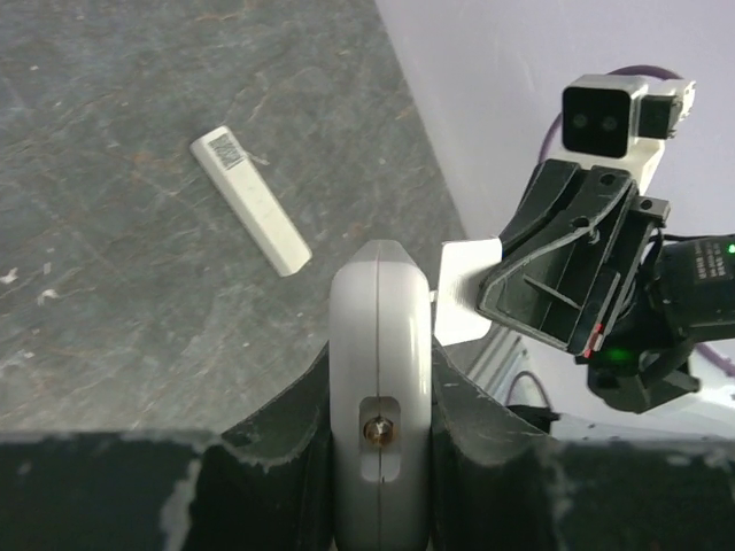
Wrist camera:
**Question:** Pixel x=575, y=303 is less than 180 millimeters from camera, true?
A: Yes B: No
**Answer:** B

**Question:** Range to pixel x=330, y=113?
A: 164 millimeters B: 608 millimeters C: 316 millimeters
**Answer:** B

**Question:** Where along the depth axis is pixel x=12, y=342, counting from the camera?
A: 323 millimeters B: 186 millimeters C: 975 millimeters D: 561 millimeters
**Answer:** A

